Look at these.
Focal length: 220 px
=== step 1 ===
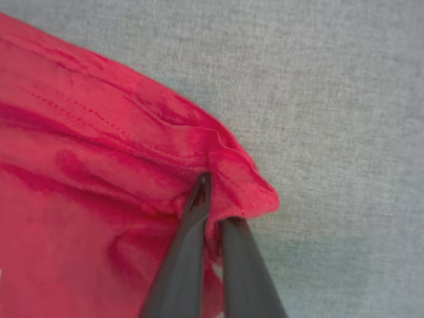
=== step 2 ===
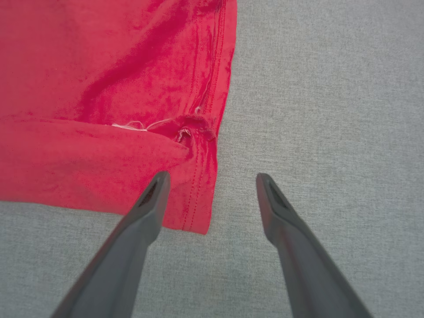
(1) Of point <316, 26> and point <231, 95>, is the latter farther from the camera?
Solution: no
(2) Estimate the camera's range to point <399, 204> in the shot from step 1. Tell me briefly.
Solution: It's roughly 3.9 inches from the lens.
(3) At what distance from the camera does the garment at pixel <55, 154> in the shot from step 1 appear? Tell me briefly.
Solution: Maybe 3.3 inches.
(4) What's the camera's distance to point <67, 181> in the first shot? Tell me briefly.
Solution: Its depth is about 3.4 inches.
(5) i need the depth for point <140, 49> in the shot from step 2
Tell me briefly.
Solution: Looks like 7.0 inches.
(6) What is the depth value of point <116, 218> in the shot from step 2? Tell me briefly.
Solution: Roughly 6.2 inches from the viewpoint.
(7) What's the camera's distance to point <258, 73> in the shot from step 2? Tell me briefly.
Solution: That's 7.4 inches.
